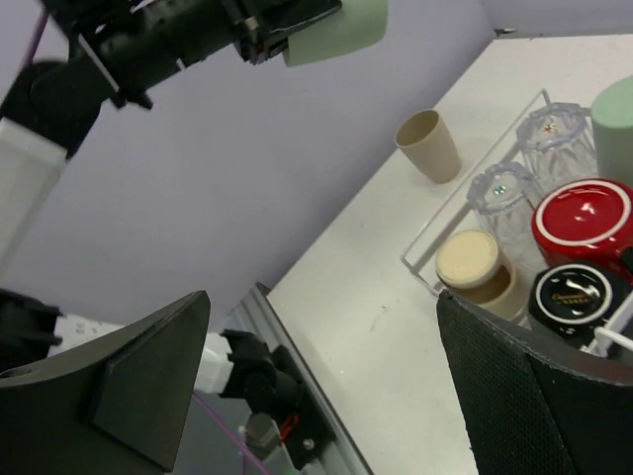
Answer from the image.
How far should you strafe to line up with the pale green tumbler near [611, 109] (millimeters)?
right: 237mm
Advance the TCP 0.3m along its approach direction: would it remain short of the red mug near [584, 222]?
no
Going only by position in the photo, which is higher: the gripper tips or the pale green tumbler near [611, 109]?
the pale green tumbler near [611, 109]
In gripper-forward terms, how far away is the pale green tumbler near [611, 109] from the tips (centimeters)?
20.6cm
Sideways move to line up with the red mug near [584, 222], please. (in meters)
right: 0.219m
